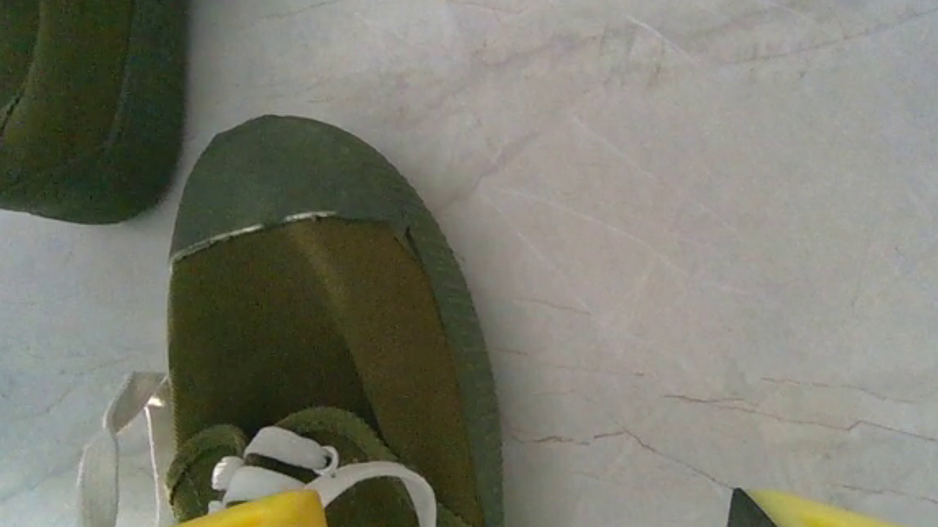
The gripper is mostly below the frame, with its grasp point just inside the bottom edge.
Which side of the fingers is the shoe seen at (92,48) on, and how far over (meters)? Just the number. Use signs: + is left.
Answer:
+0.145
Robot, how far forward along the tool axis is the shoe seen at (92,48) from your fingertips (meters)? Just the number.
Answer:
0.159
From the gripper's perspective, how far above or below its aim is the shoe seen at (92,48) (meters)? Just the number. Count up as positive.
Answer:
+0.048
